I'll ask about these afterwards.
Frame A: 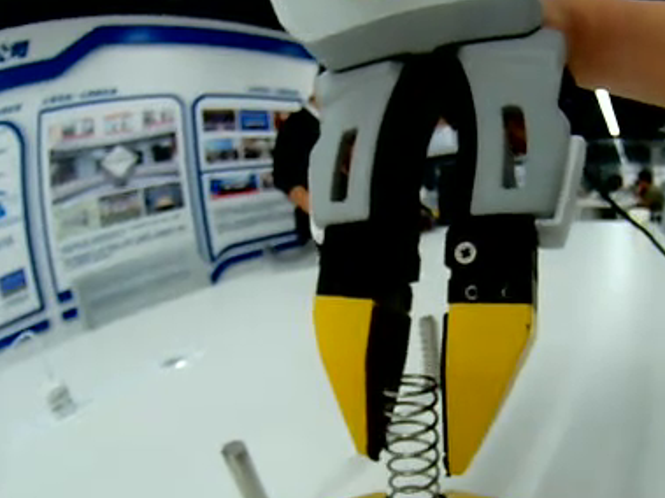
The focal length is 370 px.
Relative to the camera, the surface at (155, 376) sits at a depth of 16.1 inches.
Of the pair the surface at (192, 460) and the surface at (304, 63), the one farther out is the surface at (304, 63).
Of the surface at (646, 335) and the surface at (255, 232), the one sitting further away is the surface at (255, 232).
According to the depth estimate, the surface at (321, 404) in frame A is 10.9 inches from the camera.
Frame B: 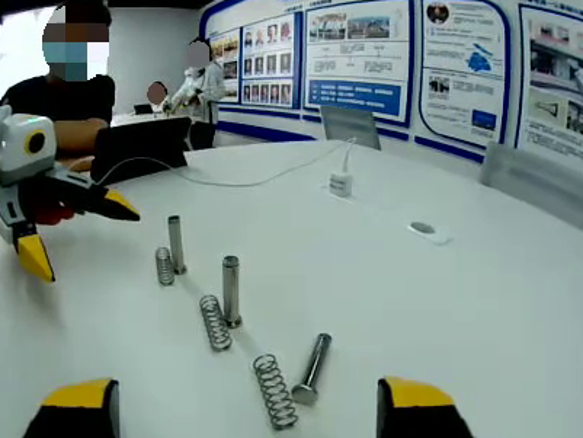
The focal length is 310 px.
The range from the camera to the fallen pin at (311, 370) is 7.0 inches.
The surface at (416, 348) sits 8.5 inches from the camera.
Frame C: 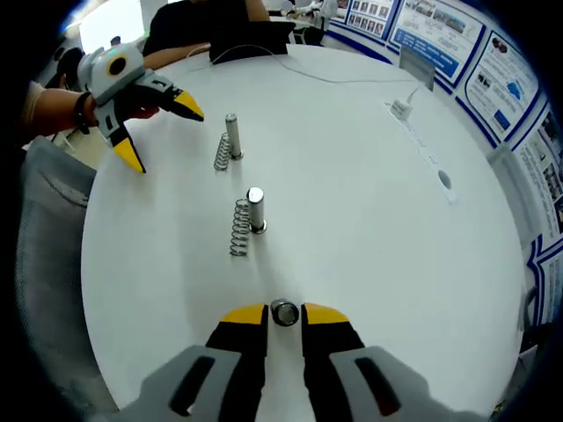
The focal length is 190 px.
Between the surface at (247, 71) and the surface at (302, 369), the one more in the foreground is the surface at (302, 369).
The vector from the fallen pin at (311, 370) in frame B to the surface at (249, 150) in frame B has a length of 31.1 inches.
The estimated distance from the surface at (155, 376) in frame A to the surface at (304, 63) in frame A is 118.1 inches.
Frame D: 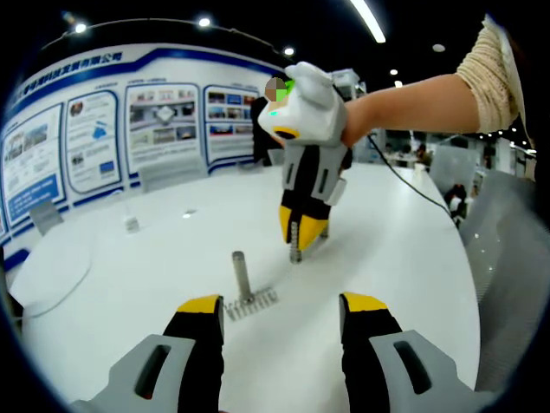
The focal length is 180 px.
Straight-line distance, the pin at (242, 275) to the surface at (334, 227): 8.7 inches.
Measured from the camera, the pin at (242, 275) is 6.2 inches away.
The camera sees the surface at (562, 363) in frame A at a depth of 9.9 inches.
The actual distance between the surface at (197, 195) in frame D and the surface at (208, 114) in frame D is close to 76.1 inches.
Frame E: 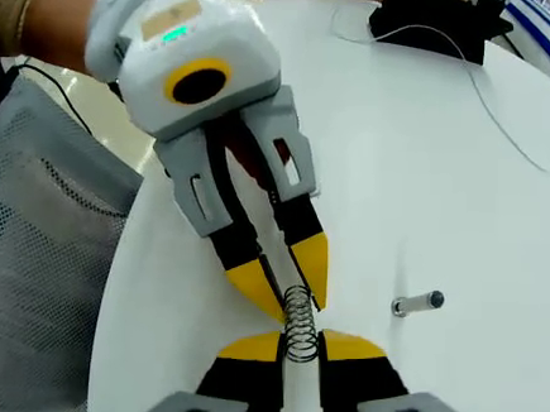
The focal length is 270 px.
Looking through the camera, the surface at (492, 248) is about 7.8 inches away.
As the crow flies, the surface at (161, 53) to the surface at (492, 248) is 11.7 inches.
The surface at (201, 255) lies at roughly 8.3 inches from the camera.
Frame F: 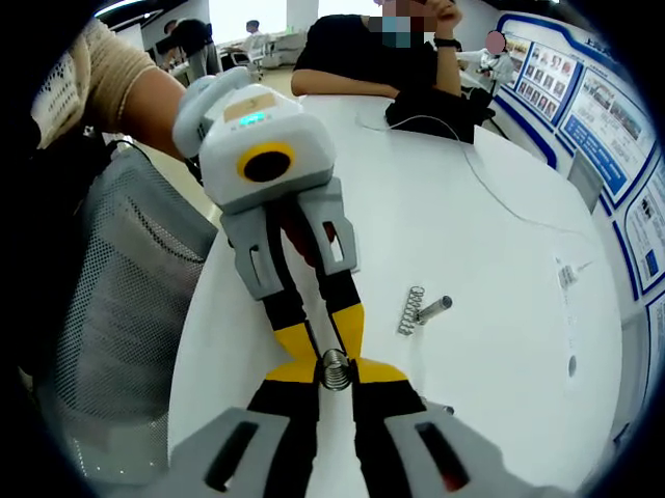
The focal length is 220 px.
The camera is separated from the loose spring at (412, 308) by 8.6 inches.
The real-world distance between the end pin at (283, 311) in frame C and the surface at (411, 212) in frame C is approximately 7.8 inches.
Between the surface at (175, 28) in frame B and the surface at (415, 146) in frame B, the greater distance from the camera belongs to the surface at (175, 28) in frame B.
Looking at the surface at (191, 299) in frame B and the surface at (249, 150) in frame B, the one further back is the surface at (249, 150) in frame B.
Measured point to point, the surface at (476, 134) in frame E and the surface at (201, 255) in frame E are 13.5 inches apart.
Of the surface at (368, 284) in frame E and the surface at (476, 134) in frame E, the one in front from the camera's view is the surface at (368, 284) in frame E.
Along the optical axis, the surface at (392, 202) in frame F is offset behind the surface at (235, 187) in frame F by 7.4 inches.
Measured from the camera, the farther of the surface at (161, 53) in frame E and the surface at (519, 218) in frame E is the surface at (519, 218) in frame E.
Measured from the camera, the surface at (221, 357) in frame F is 7.1 inches away.
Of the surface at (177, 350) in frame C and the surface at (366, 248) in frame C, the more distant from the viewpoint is the surface at (366, 248) in frame C.
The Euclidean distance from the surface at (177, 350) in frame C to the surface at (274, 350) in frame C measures 3.6 inches.
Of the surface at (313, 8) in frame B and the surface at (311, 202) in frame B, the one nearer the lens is the surface at (311, 202) in frame B.
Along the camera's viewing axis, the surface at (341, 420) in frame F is 6.4 inches out.
